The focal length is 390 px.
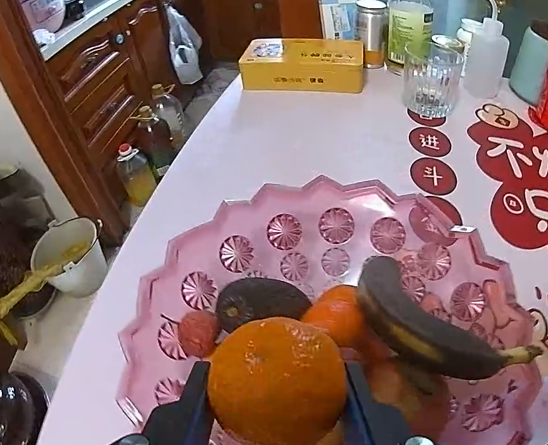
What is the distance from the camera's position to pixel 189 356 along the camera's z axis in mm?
253

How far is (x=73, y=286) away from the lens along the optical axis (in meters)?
1.172

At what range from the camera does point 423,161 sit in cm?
42.6

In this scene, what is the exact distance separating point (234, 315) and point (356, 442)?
0.516 feet

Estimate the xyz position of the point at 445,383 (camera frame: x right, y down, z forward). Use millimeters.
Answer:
(103, 93, 198)

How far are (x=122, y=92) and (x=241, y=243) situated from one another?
4.376ft

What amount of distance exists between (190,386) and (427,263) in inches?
9.23

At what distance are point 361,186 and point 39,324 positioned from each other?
131.5 centimetres

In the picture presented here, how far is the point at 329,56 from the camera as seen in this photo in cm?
52.6

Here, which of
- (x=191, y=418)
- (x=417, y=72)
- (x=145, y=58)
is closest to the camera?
(x=191, y=418)

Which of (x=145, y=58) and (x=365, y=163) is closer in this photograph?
(x=365, y=163)

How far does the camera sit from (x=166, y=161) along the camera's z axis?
1511 mm

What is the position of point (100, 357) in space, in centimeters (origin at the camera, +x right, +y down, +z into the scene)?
(-15.2, 11.4, 29.6)

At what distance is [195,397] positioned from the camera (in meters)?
0.092

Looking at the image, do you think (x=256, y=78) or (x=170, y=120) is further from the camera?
(x=170, y=120)

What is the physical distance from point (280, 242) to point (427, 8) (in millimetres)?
450

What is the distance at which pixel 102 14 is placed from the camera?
115.3 cm

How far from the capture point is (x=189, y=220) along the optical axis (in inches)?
15.46

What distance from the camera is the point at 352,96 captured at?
1.746 feet

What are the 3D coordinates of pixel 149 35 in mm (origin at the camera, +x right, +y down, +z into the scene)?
(-535, -838, 1489)

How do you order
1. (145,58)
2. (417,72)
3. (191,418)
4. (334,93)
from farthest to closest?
(145,58), (334,93), (417,72), (191,418)

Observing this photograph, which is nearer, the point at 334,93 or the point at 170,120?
the point at 334,93

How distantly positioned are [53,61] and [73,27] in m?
0.158
